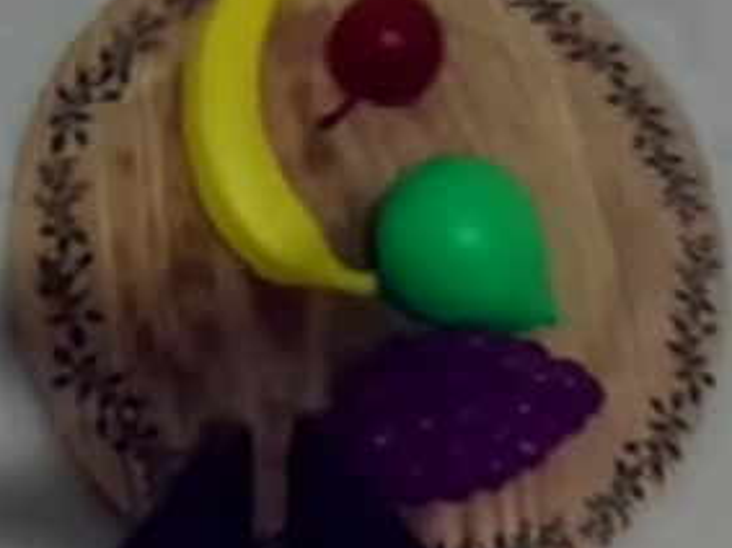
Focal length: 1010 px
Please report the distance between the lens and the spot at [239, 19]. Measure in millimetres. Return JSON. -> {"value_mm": 390}
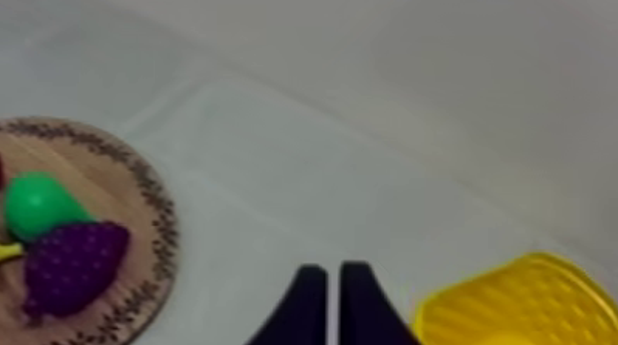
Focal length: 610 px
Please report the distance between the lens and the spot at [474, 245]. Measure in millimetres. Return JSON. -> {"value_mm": 634}
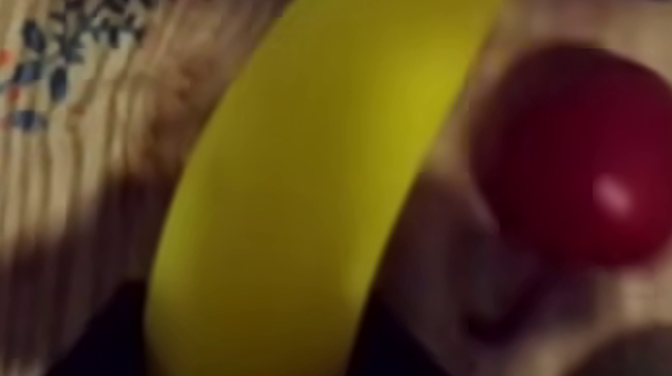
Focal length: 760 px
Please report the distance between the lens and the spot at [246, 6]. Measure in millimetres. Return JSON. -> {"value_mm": 153}
